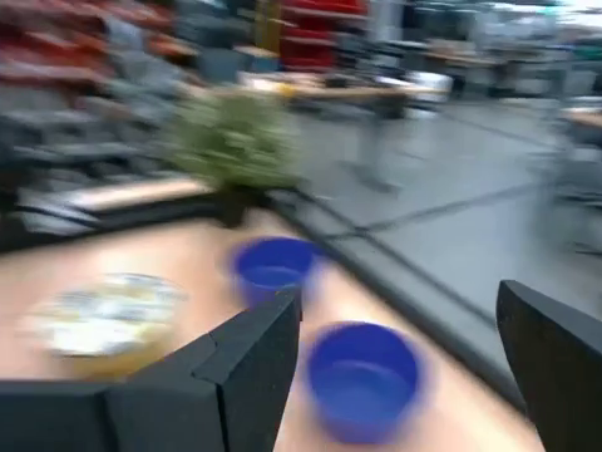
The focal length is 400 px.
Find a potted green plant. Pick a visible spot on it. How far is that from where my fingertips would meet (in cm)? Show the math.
Where the fingertips would meet: at (397, 295), depth ≈ 10.9 cm
Potted green plant: at (233, 150), depth ≈ 55.9 cm
Forward = object depth − fingertip depth = 55.9 − 10.9 = 45.0 cm
Right of the fingertips ≈ -18.4 cm
Down from the fingertips ≈ -12.5 cm
Straight-line distance = √(forward² + right² + down²) = √(45.0² + (-18.4)² + (-12.5)²) = 50.2 cm
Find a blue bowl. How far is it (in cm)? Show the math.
Location: (275, 261)
Opposite edges: (235, 275), (314, 264)
Apparent span = √((314 − 235)² + (275 − 264)²) = 80 px
True span ≈ 10.3 cm
Depth = focal length × true span / apparent span = 400 × 10.3 / 80 = 51.5 cm
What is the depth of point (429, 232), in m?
2.64
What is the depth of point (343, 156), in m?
3.90
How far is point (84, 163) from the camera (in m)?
2.05
